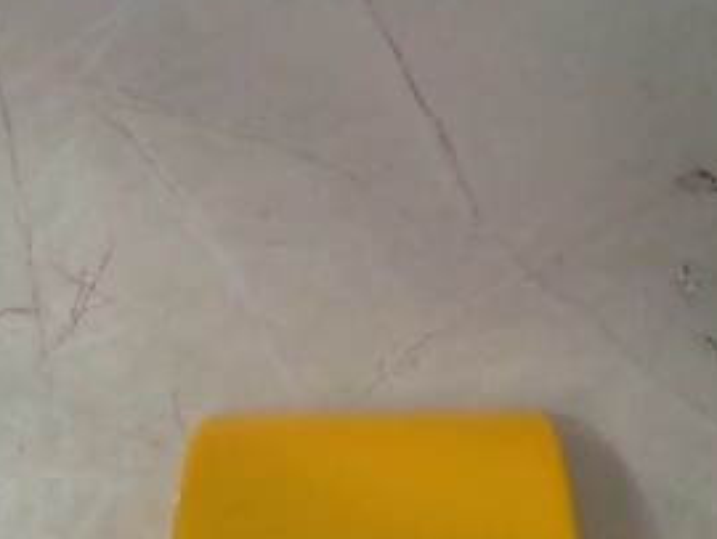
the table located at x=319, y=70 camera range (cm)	11
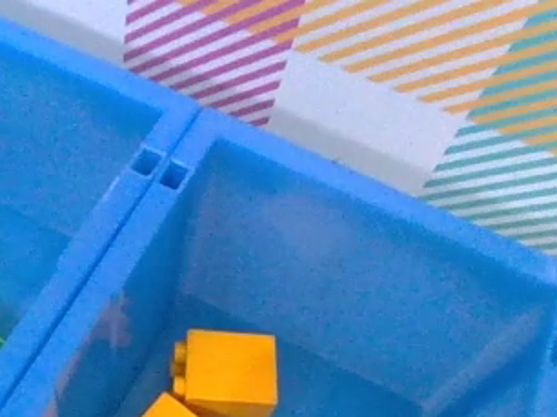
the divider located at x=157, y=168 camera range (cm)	25
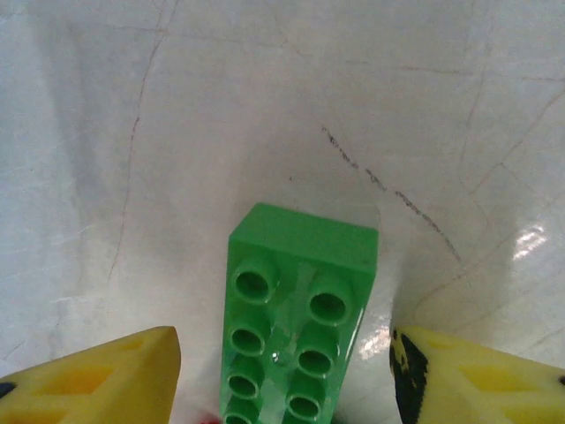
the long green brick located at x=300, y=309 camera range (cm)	8
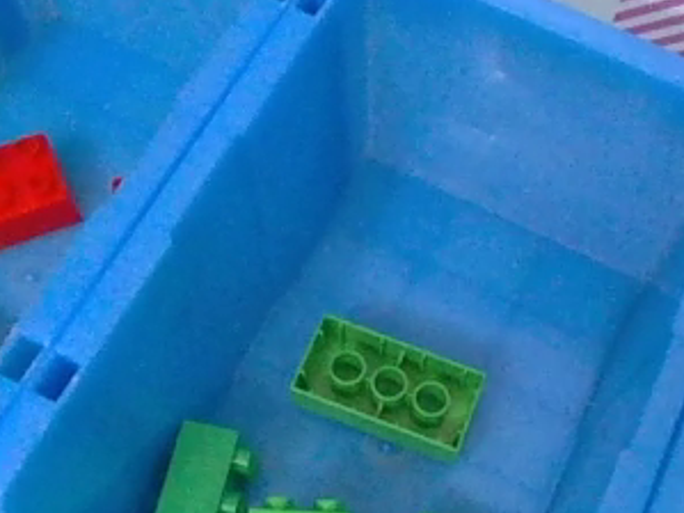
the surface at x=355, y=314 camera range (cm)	35
